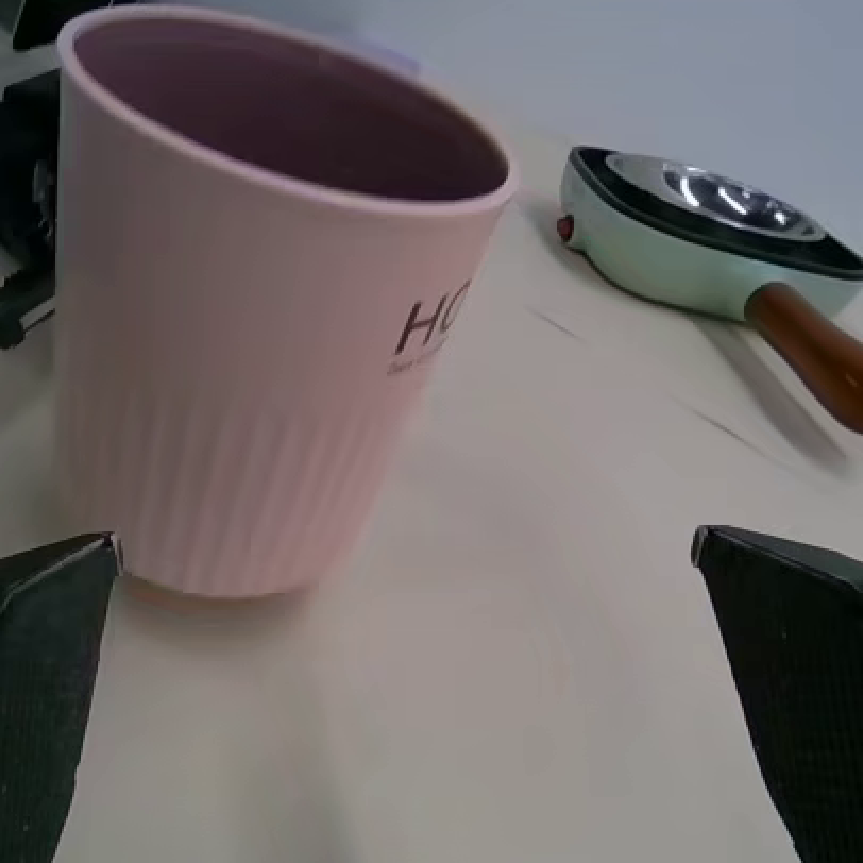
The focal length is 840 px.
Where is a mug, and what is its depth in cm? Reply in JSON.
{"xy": [281, 209], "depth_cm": 12.8}
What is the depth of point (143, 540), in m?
0.179
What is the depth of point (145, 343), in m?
0.149
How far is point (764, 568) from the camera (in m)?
0.087
